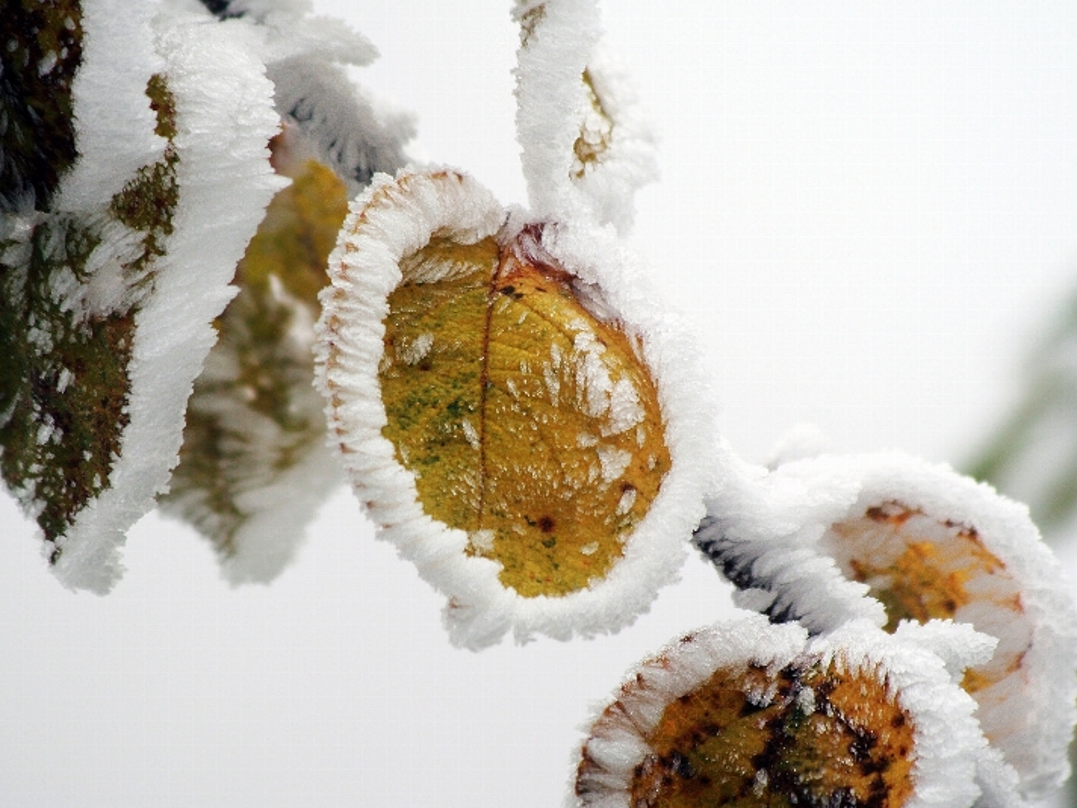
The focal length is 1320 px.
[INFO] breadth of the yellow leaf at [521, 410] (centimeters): 2
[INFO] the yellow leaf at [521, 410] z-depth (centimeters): 11
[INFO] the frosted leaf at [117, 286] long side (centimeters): 5
